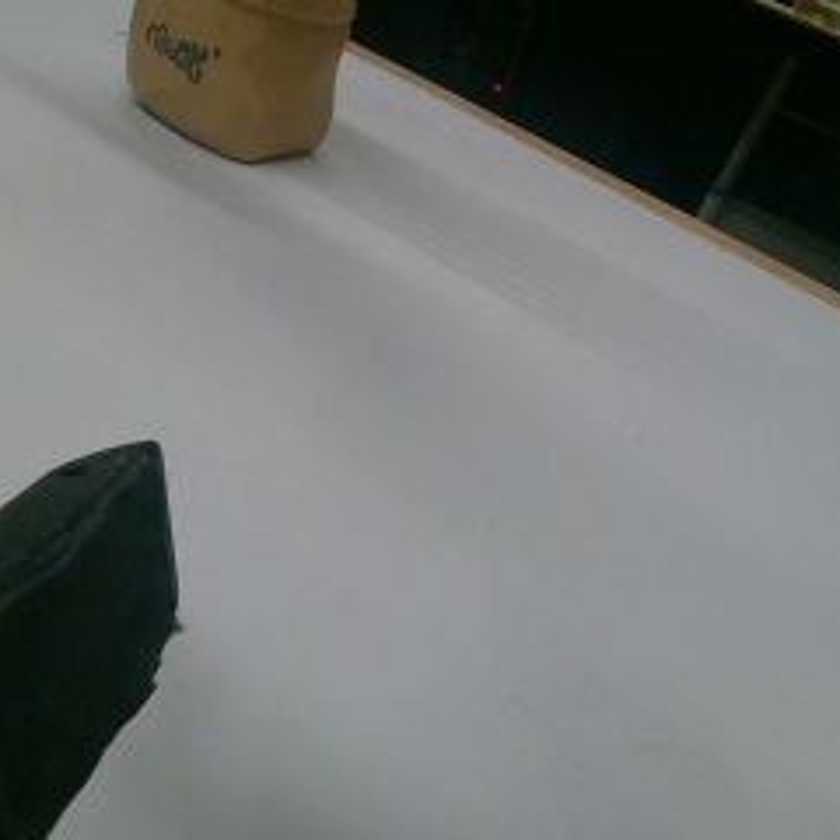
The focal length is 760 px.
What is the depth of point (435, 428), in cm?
21.0
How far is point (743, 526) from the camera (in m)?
0.22
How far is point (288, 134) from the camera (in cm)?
30.7
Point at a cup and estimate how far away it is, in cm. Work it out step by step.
Position in the image: (232, 68)
Endpoints: (131, 82), (334, 82)
Size in pixels = 334 − 131 = 203 px
Physical size ≈ 8.2 cm
Distance = focal length × physical size ÷ size in pixels = 760 × 8.2 ÷ 203 = 30.7 cm
